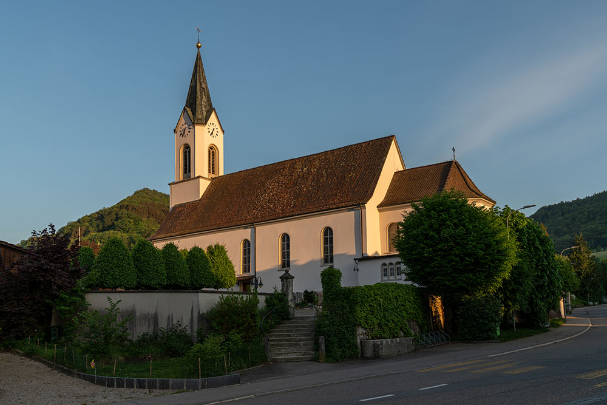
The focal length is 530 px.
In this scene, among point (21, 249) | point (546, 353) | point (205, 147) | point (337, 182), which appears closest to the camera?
point (546, 353)

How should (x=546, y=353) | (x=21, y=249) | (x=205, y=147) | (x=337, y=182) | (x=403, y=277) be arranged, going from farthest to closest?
1. (x=205, y=147)
2. (x=337, y=182)
3. (x=403, y=277)
4. (x=21, y=249)
5. (x=546, y=353)

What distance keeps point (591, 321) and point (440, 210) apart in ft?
68.4

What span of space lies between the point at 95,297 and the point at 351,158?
68.3 ft

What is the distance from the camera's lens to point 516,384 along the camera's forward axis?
11.7m

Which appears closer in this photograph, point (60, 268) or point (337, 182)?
point (60, 268)

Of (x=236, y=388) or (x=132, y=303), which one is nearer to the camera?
(x=236, y=388)

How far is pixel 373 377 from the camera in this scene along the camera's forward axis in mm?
14469

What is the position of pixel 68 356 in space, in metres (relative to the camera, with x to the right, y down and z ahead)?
(-7.18, 4.72, 16.36)

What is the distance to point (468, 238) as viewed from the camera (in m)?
22.5

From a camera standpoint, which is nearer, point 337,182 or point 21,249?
point 21,249

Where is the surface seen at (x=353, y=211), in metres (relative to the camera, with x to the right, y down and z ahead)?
(3.06, 0.52, 32.69)

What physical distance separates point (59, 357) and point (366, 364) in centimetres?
982

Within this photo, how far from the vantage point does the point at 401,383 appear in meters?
12.8

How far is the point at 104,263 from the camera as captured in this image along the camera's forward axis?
2223cm

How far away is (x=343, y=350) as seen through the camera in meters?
19.4

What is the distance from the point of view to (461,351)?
19.6 metres

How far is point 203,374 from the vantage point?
1488 cm

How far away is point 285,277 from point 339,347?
616cm

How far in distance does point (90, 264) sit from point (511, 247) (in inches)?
714

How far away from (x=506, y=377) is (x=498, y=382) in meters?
0.83

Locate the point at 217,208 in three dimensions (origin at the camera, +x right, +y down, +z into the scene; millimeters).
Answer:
(-6693, 470, 41344)

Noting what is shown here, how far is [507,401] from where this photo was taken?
387 inches
